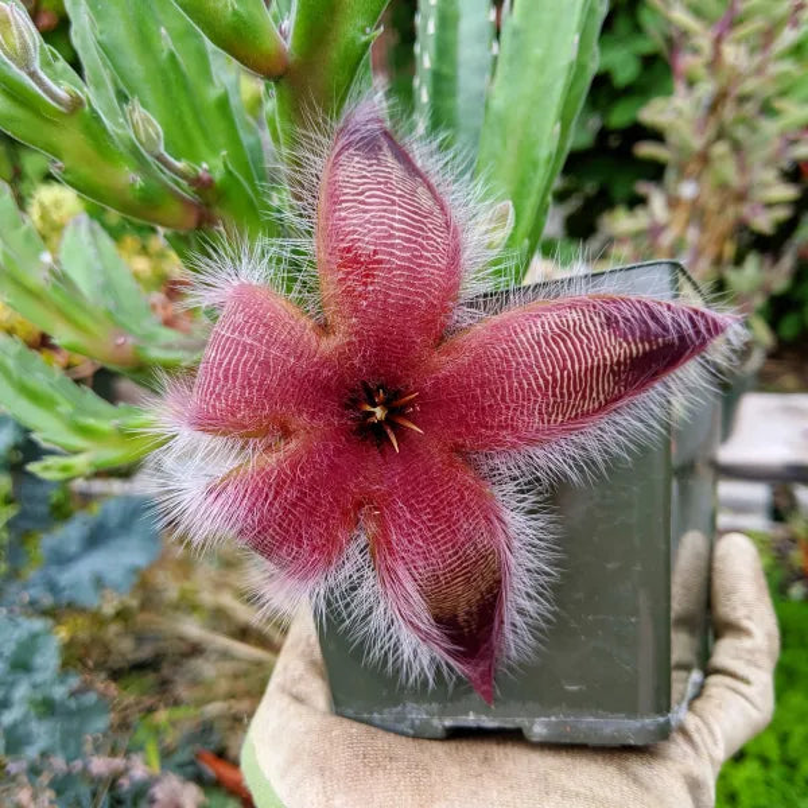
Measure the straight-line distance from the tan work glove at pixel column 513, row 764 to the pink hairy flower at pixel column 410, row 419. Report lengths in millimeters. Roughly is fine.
Approx. 101 millimeters

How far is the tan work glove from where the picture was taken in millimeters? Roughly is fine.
Approx. 297 millimeters

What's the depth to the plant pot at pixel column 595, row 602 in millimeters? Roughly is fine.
Approx. 281 millimeters

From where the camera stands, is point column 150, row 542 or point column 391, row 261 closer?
Point column 391, row 261

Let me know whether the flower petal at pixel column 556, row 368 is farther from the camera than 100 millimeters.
Yes

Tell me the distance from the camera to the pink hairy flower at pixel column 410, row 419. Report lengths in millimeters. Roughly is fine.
Approx. 262 millimeters

